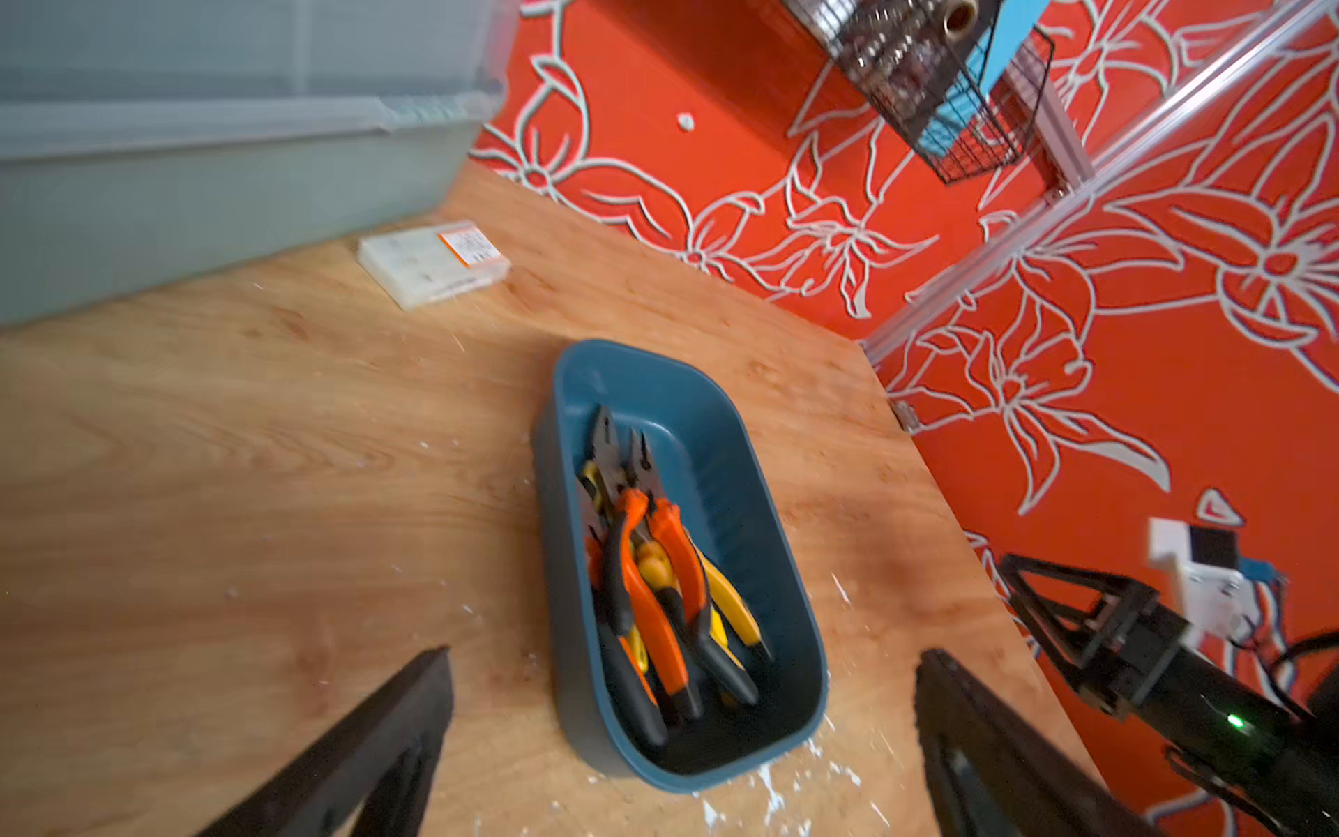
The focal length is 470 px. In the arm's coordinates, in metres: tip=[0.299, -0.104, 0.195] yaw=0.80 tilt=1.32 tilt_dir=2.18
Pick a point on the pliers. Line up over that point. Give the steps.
Pliers: pixel (652, 581)
Going straight down, the gripper lands at: (428, 798)
Error right in the picture ≈ 0.088 m
Error up in the picture ≈ 0.102 m
Picture right, in the arm's axes = (cos(yaw), sin(yaw)) = (cos(0.80), sin(0.80)) = (0.697, 0.717)
Picture up, in the arm's axes = (-sin(yaw), cos(yaw)) = (-0.717, 0.697)
Move = error right × picture right + error up × picture up = 0.088 × (0.697, 0.717) + 0.102 × (-0.717, 0.697) = (-0.012, 0.134) m
New position = tip + move = (0.299, -0.104) + (-0.012, 0.134) = (0.287, 0.030) m
Distance to move = √((-0.012)² + 0.134²) = 0.135 m
Already lined up (within 0.02 m)? 0.135 ≥ 0.02, so no
